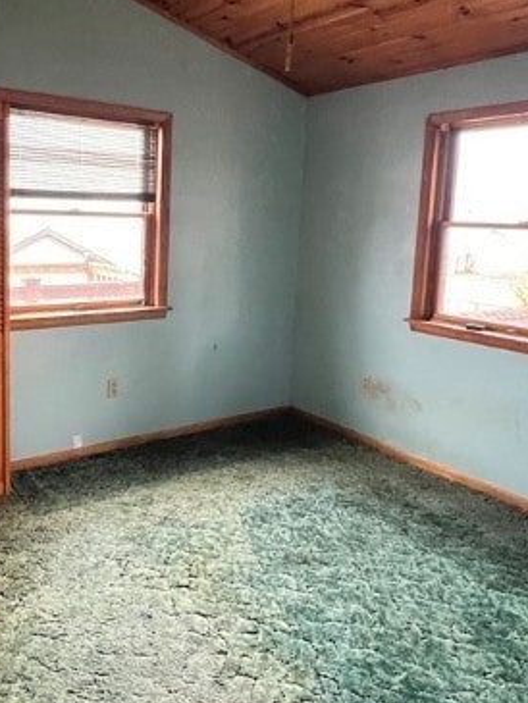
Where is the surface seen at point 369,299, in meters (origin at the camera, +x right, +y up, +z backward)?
(0.67, 0.37, -4.14)

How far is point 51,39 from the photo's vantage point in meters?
3.10

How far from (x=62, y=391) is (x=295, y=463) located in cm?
149

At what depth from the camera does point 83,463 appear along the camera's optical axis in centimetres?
363

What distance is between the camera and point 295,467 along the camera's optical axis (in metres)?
3.83

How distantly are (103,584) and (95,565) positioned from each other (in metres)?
0.14

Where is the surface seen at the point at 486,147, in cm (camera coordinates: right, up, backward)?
(124, 117, -351)

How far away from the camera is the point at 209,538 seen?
2920 millimetres

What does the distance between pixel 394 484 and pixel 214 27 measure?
293cm

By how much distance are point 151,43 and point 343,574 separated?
3082mm

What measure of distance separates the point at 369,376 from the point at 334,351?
0.34 m

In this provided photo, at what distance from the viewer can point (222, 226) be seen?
4.11 meters

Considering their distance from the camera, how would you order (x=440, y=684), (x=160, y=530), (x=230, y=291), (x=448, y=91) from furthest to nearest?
(x=230, y=291)
(x=448, y=91)
(x=160, y=530)
(x=440, y=684)

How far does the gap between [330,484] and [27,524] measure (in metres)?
1.67

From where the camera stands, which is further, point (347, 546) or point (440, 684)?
point (347, 546)

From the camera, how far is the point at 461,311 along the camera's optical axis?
12.4 ft

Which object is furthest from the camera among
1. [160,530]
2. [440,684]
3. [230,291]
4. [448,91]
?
[230,291]

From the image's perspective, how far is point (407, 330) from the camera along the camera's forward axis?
155 inches

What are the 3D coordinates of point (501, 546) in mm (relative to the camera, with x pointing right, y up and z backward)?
(1084, -884, -3107)

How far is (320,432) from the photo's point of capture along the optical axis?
4472 mm

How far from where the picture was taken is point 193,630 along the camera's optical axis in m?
2.30

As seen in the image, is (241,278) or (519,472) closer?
(519,472)

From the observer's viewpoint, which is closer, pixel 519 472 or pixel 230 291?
pixel 519 472
